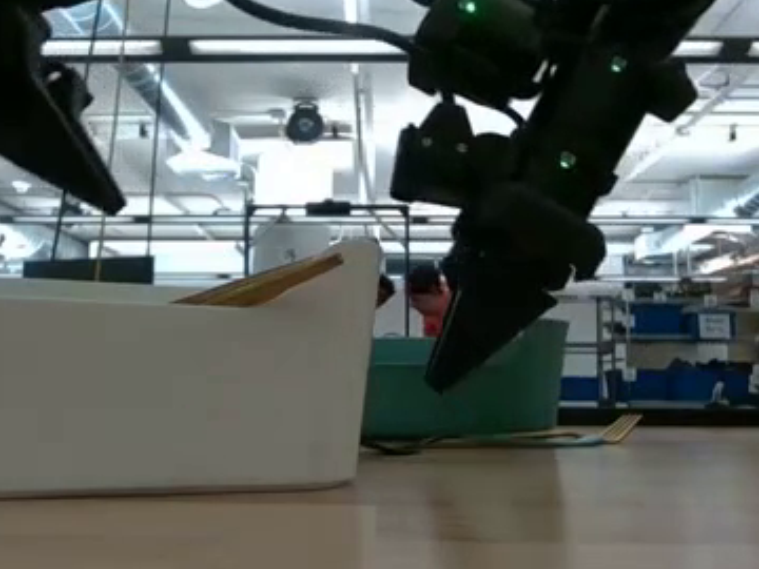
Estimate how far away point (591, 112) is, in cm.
36.2
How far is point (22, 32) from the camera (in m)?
0.279
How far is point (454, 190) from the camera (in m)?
0.367
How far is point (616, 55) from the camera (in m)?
0.363
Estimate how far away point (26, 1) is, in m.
0.331
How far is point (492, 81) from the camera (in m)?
0.379
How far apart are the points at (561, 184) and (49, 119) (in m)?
0.247
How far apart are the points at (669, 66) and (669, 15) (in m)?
0.026
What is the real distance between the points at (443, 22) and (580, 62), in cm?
7.7
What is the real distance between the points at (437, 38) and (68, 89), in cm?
19.4
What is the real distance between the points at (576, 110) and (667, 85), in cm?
5.4
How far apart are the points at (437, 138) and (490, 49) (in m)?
0.066
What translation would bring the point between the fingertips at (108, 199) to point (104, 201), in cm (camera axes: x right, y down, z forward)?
-0.8, -0.2, 1.5
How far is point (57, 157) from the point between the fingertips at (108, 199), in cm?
3.3
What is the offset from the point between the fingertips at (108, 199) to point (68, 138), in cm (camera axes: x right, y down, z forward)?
-0.7, -2.2, -2.8
